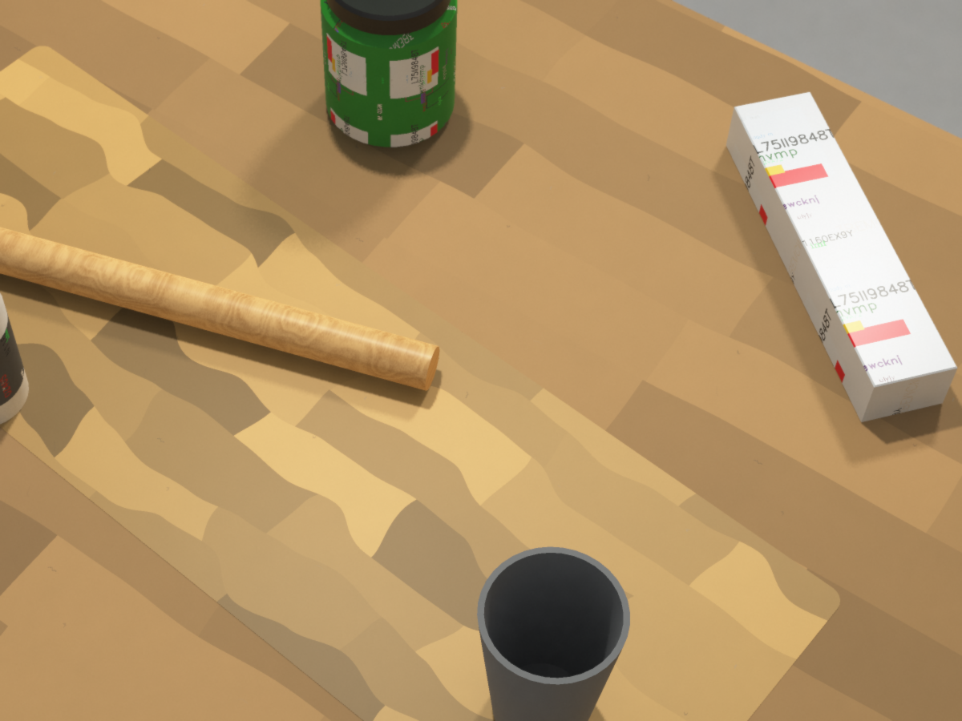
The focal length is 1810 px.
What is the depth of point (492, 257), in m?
1.030
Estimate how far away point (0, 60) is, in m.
1.106
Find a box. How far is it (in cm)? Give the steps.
Position in the image: (839, 258)
Edges: (791, 278), (884, 231)
Apparent size = √((884 − 791)² + (278 − 231)²) = 104 px
Actual size ≈ 5.7 cm
Depth = focal length × actual size ÷ apparent size = 1810 × 5.7 ÷ 104 = 99.2 cm
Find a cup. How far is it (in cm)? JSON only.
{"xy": [550, 634], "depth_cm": 86.0}
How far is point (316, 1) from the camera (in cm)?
114.5
